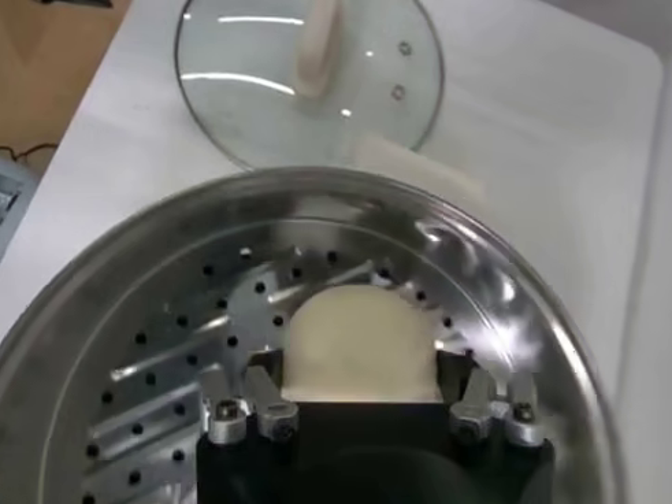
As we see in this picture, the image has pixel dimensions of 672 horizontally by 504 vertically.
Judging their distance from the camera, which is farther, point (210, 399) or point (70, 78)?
point (70, 78)

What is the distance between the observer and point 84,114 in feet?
1.408

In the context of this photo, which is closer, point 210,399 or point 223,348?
point 210,399

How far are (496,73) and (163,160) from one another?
372 millimetres

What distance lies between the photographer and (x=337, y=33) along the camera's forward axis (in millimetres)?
428

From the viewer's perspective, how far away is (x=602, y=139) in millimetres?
508

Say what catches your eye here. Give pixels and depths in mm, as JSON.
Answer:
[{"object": "cream-white baozi", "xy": [362, 343], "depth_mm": 216}]

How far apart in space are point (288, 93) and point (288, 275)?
0.824ft

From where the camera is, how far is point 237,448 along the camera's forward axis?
13.8 centimetres

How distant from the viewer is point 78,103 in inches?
45.12

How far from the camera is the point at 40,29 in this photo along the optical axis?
1.169 meters

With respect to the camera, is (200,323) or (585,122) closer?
(200,323)

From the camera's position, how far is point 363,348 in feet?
0.703

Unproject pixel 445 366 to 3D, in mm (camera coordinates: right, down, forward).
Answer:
(50, 53, 206)

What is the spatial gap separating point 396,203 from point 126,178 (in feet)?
0.929

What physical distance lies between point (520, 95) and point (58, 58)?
118.6 centimetres

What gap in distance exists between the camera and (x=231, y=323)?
27.7cm

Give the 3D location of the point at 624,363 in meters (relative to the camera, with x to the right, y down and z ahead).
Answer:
(0.297, 0.115, 0.455)
